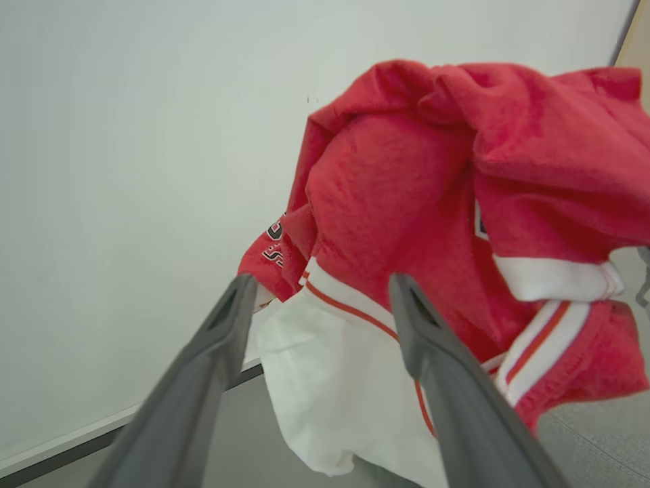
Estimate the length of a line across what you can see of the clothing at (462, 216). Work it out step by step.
Actual size: about 14.2 cm
Opposite edges: (387, 61), (556, 407)
Apparent size = sqrt((556 - 387)^2 + (407 - 61)^2) = 385 px
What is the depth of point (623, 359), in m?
0.12
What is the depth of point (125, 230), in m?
0.45
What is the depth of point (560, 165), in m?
0.10
